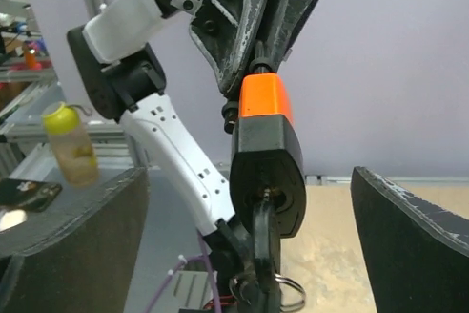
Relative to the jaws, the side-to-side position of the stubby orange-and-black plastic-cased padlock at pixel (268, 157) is 6 millimeters right.
